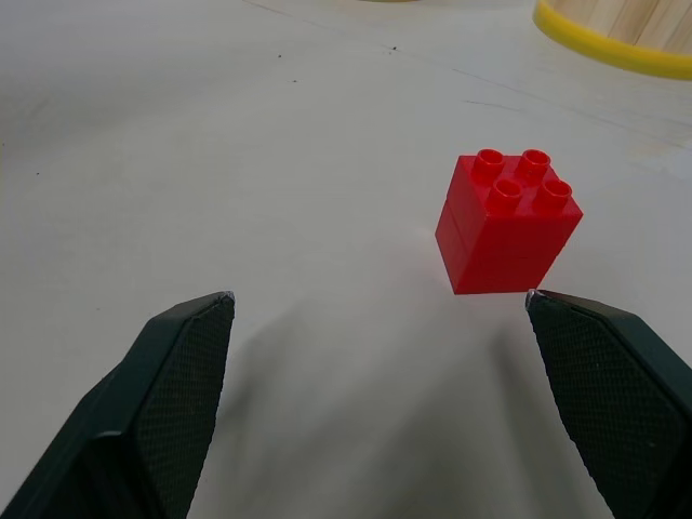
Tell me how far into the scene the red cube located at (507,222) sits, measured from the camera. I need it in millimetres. 113 mm
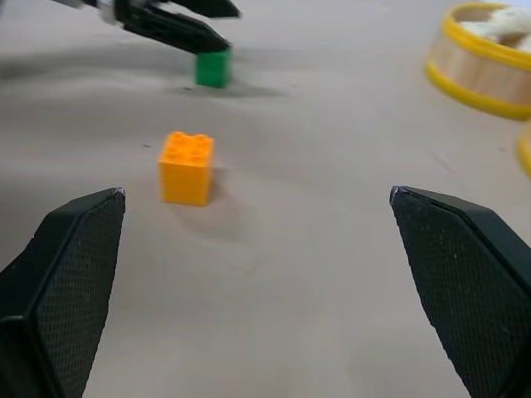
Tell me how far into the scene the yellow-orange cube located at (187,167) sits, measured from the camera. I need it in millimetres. 242 mm
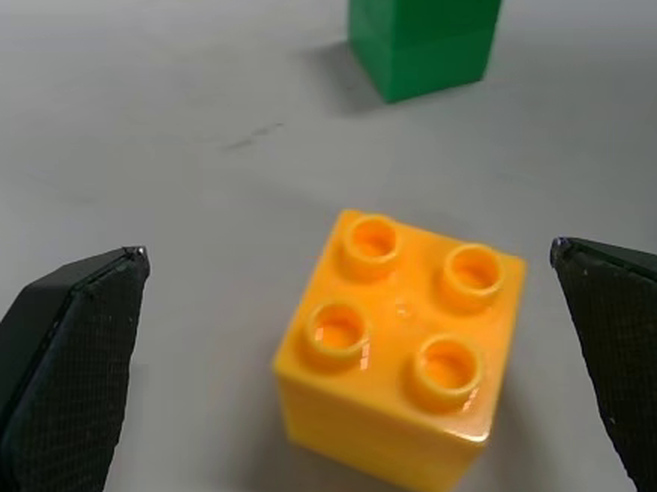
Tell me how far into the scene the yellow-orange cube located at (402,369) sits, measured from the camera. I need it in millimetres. 87 mm
